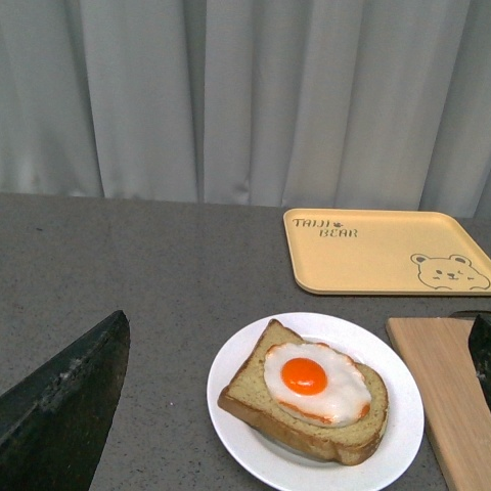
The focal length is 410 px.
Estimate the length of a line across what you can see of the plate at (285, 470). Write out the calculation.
Physical span ≈ 19.7 cm
Opposite edges: (208, 402), (420, 402)
Span in pixels = 420 − 208 = 212 px
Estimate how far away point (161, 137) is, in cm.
68.6
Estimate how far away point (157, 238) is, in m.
0.644
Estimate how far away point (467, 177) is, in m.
0.727
